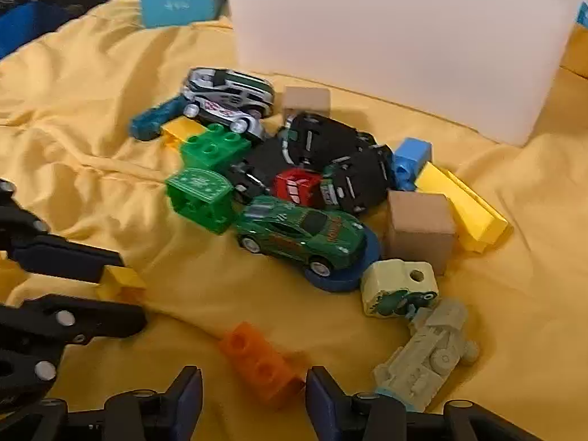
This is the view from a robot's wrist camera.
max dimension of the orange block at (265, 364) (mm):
36
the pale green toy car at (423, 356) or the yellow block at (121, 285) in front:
pale green toy car
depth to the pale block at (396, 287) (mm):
167
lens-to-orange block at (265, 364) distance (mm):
160
